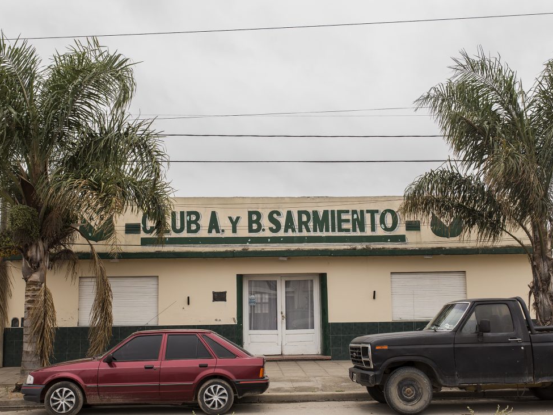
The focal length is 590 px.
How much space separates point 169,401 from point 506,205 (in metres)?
7.48

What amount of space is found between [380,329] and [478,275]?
324cm

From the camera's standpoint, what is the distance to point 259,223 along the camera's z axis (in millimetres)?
16658

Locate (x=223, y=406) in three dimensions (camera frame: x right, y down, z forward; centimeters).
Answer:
(-89, 336, 986)

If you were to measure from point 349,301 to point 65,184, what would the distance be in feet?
29.0

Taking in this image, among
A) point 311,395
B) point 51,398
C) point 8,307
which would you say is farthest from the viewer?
point 8,307

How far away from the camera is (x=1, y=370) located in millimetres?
14930

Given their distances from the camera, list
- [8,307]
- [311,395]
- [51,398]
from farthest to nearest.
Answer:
[8,307]
[311,395]
[51,398]

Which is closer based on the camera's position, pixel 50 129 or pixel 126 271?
pixel 50 129

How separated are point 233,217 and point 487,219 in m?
6.98

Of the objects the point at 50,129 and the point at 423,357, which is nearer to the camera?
the point at 423,357

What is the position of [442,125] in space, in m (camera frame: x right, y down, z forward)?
(3.70, -1.83, 13.07)

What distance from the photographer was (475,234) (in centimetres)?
1686

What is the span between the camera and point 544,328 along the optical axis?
1027 centimetres

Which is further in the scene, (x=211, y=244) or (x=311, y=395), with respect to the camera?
(x=211, y=244)

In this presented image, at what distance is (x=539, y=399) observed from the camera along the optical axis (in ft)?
36.8

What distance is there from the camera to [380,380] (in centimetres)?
990

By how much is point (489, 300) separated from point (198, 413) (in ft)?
18.0

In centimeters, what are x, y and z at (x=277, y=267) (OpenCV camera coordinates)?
(3, 168, 1652)

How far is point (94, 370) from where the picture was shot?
387 inches

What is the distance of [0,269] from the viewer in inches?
515

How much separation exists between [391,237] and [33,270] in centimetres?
958

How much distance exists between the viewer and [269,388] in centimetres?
1206
